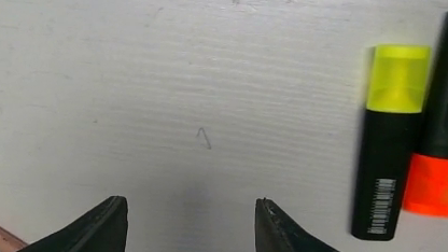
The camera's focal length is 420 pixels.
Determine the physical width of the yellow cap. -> 2.5 cm
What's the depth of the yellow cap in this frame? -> 20.3 cm
